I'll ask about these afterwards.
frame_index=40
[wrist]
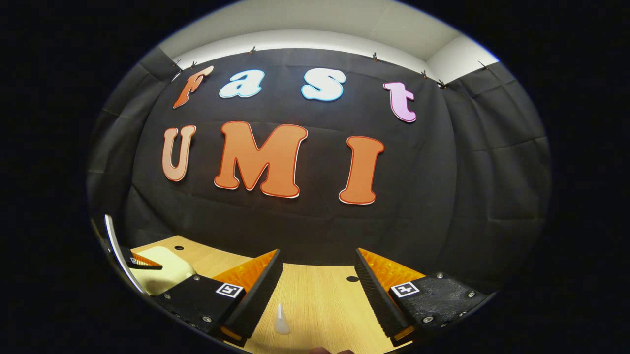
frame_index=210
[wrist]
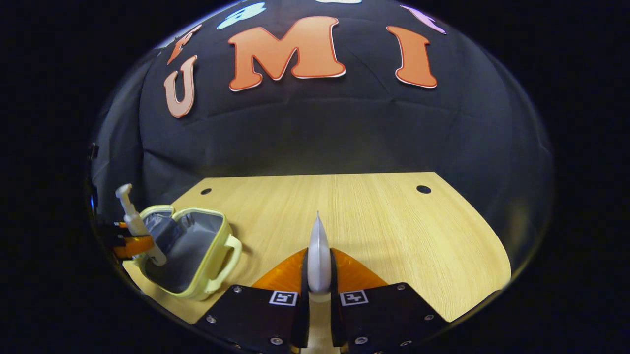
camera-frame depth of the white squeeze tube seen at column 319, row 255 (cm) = 11
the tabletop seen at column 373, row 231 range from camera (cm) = 34
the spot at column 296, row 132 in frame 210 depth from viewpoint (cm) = 49
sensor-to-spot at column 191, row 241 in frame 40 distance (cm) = 64
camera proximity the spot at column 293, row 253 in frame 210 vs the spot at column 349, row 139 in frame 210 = spot at column 293, row 253 in frame 210
